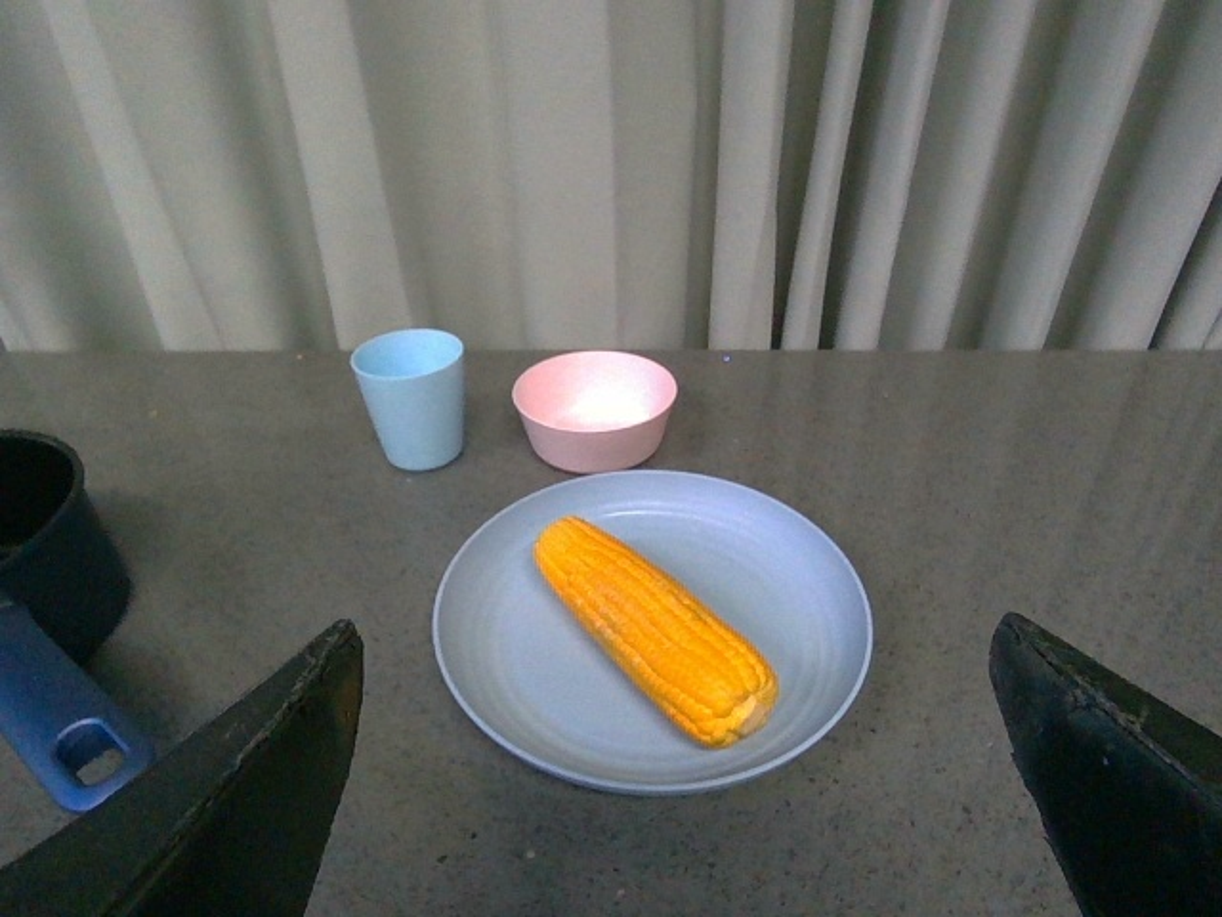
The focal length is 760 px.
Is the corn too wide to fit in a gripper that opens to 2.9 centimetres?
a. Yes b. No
a
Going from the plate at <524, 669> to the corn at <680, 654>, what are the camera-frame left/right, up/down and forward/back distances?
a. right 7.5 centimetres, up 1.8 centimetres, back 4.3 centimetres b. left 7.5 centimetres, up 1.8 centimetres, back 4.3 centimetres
a
